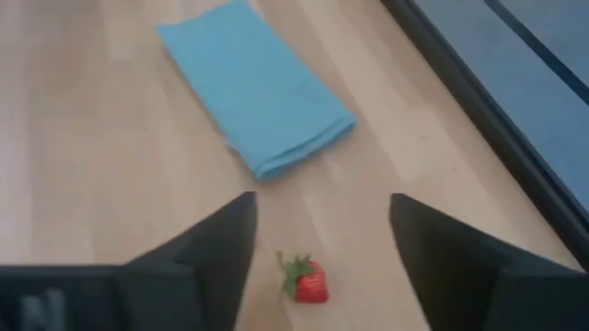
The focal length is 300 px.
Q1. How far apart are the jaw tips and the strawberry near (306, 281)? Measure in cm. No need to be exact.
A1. 13

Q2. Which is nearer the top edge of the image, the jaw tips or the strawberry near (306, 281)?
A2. the jaw tips

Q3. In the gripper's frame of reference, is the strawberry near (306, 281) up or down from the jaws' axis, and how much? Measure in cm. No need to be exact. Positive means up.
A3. -10

